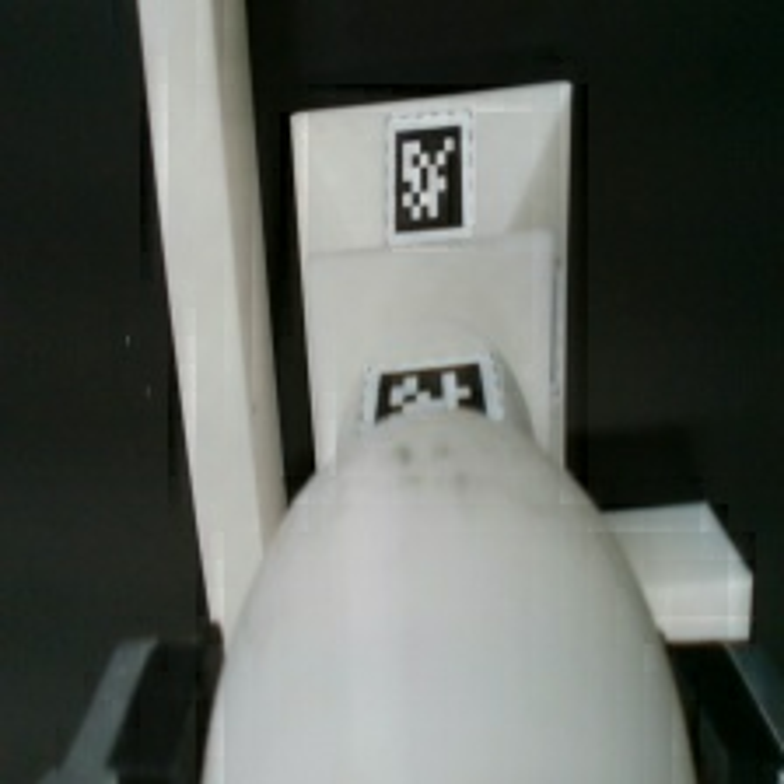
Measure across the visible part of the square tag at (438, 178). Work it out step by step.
Actual size ~ 2.5 cm
Endpoints: (390, 178), (470, 178)
Apparent size = 470 - 390 = 80 px
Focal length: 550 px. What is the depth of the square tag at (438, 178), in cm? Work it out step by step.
Depth = focal length * actual size / apparent size = 550 * 2.5 / 80 = 17.2 cm
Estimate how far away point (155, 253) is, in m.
0.197
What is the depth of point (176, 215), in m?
0.167
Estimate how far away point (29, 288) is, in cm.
20.2
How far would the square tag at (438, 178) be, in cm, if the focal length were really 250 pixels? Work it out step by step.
Depth = focal length * actual size / apparent size = 250 * 2.5 / 80 = 7.8 cm
